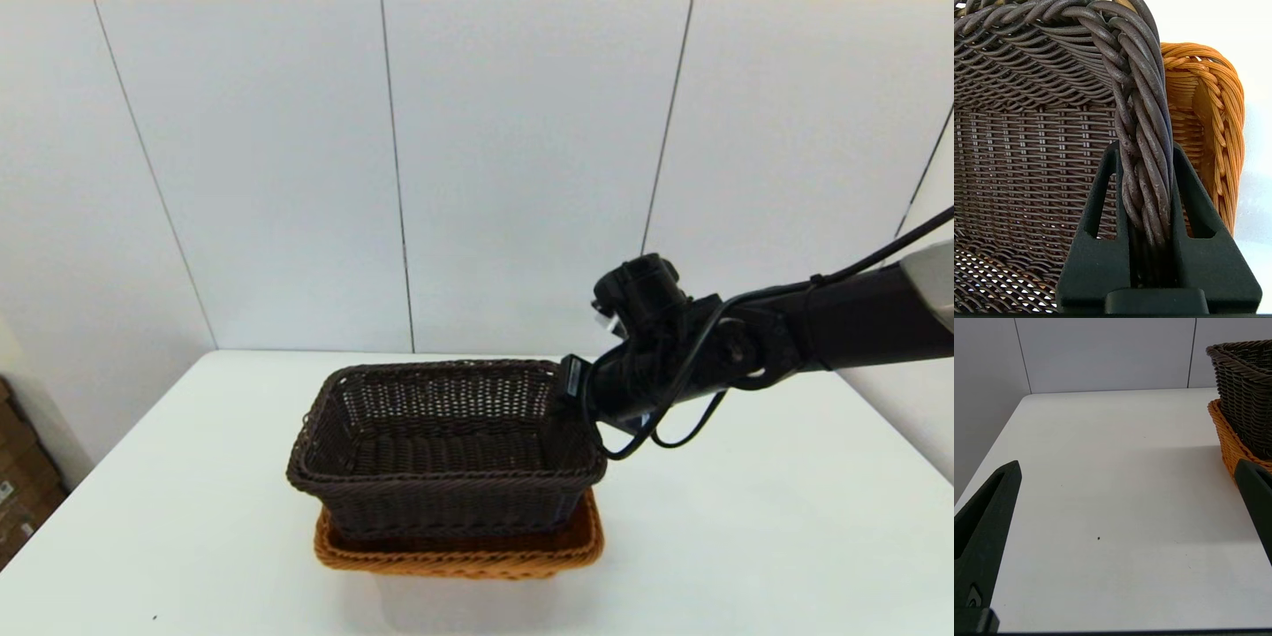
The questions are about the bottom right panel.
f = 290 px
the point at 1053,594 distance to camera	30.6 centimetres
farther of the point at 1142,568 and the point at 1136,622	the point at 1142,568
camera-to-point at 1223,413 distance	43.1 centimetres
measured depth of the point at 1199,559	33.5 centimetres
nearest to cam (the point at 1121,499|the point at 1174,602)	the point at 1174,602
real distance the point at 1223,413 to the point at 1174,602	28.4 centimetres
